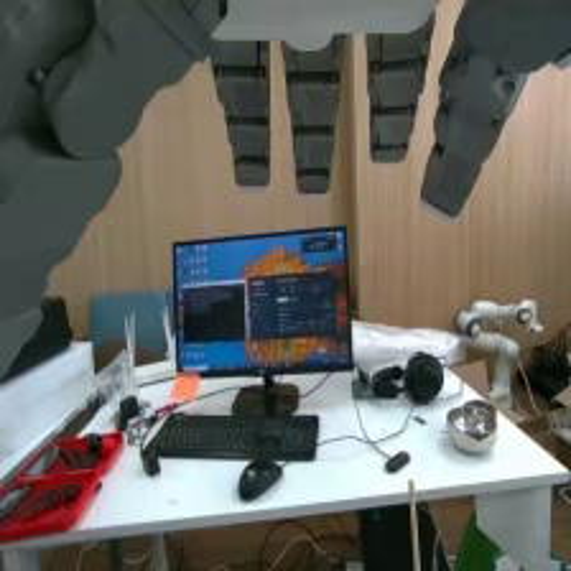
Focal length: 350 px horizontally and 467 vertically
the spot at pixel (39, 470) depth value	32.8 inches
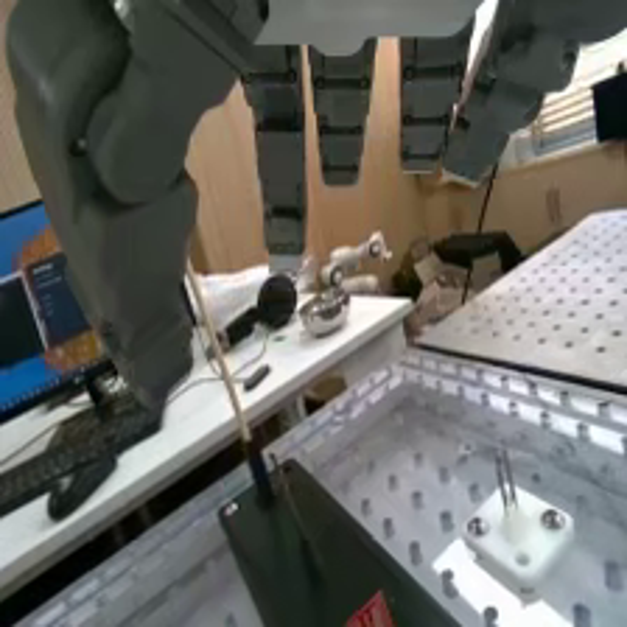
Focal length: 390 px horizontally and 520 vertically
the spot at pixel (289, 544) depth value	9.4 inches
